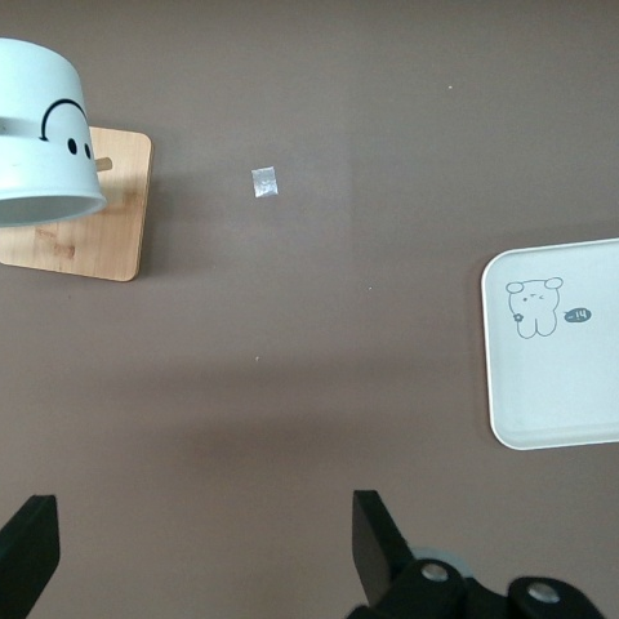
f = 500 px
(1) The cup — how much sideways and how much up or down to line up? Round it.
Solution: left 4 inches, up 6 inches
(2) Is the small pale scrap within a radius of 8 inches around the gripper fingertips? Answer yes or no.
Solution: no
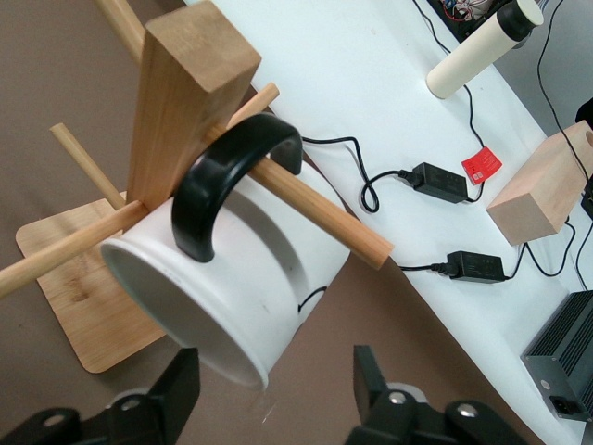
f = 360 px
(3) Is the white cup within a radius of 3 inches around the gripper fingertips? Answer yes or no.
Solution: yes
